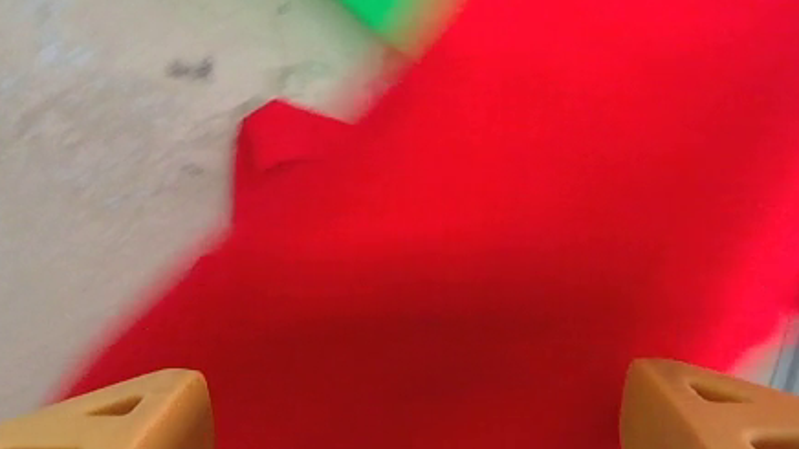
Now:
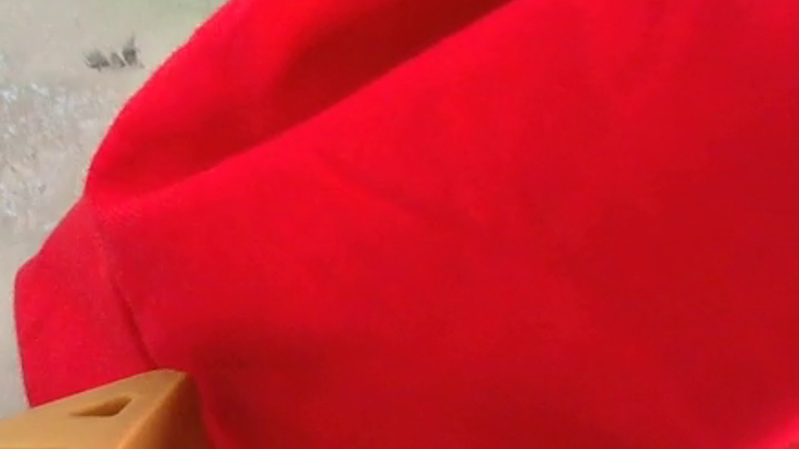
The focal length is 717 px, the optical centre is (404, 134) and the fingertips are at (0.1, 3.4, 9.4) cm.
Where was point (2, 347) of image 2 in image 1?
[56, 296]
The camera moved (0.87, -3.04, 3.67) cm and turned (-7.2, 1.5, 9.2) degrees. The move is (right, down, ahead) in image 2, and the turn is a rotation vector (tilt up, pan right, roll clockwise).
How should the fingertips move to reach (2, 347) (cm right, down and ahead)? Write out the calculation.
Same point in image 1: (56, 296)
Lens distortion: small
Without the rotation = (56, 296) rotated by (7.2, -1.5, -9.2) degrees = (65, 259)
Shift in y = 259 - 347 = -88 px
Pixels from centre = 259 - 134 = 125 px
Depth = (focal length * move down - pixels from centre * move ahead) / shift = (717 * (-3.04) - 125 * 3.67) / (-88) = (-2179.68 - 458.75) / (-88) = -2638.43 / (-88) = 30.0 cm
Right of the camera ~ -17.0 cm
Down from the camera ~ 9.0 cm
Offset = (right, down, depth) - fingertips = (-17.0, 9.0, 30.0) - (0.1, 3.4, 9.4) = (-17.1, 5.6, 20.6) cm
Between the fingers? no
